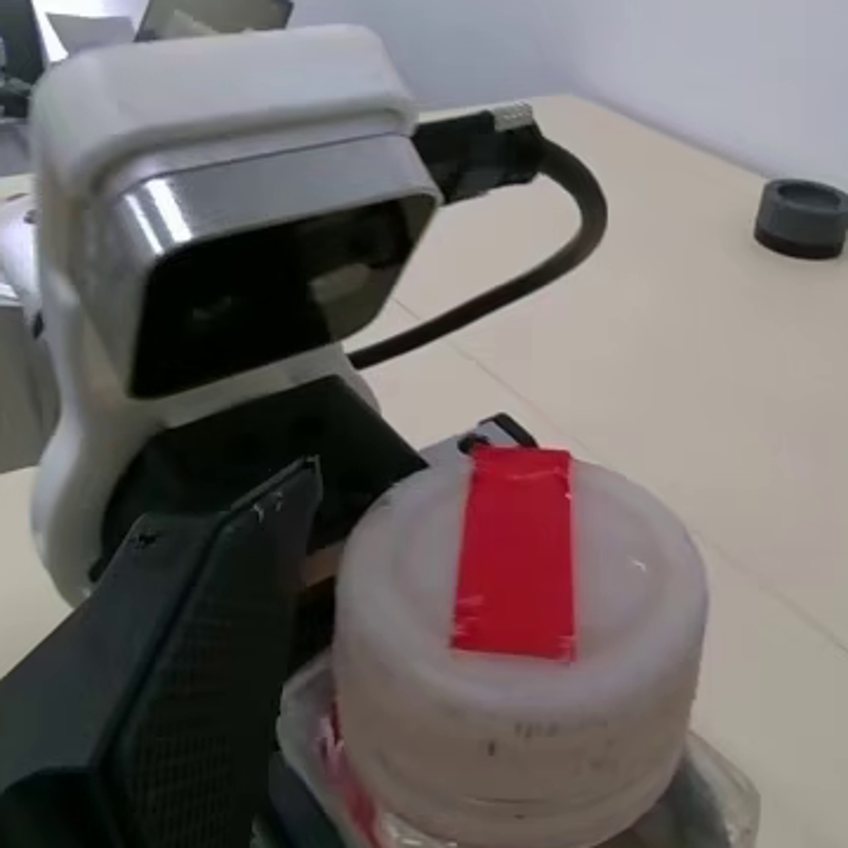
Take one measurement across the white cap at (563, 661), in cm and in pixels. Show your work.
True size ≈ 3.7 cm
Opposite edges: (335, 661), (698, 661)
Apparent size = 698 - 335 = 363 px
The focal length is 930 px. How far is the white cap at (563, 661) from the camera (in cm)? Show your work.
Depth = focal length × true size / apparent size = 930 × 3.7 / 363 = 9.5 cm
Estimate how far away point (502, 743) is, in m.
0.086
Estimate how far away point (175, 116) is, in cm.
10.5
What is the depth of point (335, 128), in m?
0.114
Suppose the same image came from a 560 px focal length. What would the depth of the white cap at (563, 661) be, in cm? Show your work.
Depth = focal length × true size / apparent size = 560 × 3.7 / 363 = 5.7 cm
